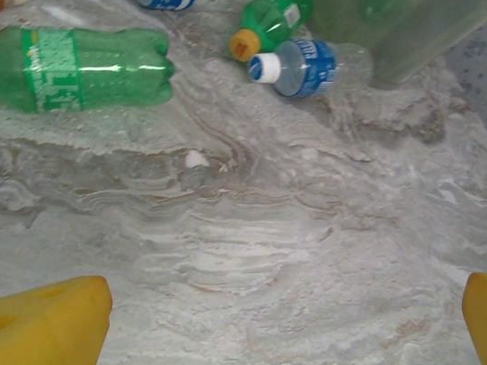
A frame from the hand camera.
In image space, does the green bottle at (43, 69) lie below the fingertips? no
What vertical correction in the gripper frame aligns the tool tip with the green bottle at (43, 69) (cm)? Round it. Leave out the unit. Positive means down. -3
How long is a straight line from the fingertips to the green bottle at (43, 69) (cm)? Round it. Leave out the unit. 23
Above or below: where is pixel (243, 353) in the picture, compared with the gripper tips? below
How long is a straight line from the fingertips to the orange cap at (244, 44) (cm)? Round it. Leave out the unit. 31
